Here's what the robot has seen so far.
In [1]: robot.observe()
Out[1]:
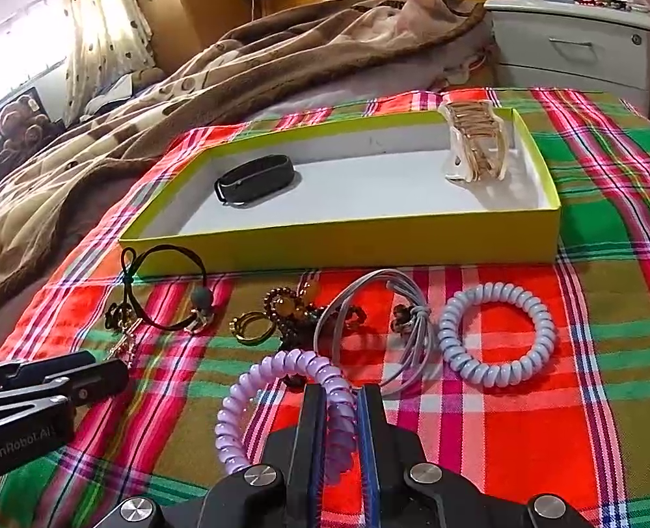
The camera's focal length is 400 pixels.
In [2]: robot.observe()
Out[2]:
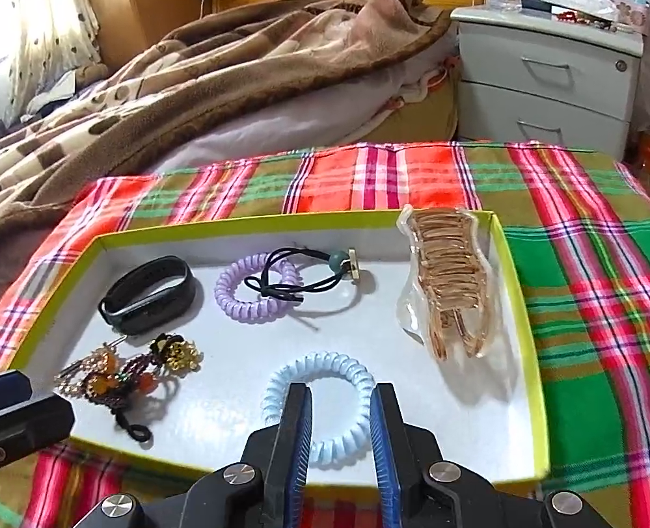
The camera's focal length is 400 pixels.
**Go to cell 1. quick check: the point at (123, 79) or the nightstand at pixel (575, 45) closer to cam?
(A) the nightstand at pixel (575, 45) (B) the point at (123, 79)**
A

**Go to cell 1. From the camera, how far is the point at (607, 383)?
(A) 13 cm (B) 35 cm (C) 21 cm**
A

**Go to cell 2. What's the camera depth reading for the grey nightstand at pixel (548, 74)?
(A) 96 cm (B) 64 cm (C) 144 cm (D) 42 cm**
B

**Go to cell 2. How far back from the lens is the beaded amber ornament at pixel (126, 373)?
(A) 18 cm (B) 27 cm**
A

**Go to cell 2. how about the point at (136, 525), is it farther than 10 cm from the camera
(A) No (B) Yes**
A

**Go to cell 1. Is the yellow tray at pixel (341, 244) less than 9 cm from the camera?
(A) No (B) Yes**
A

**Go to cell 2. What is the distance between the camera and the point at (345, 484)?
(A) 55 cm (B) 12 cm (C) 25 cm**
B

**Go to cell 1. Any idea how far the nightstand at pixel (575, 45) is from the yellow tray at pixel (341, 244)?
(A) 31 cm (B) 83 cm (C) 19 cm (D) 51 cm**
B

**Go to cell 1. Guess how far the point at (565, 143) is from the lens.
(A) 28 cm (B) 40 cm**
A

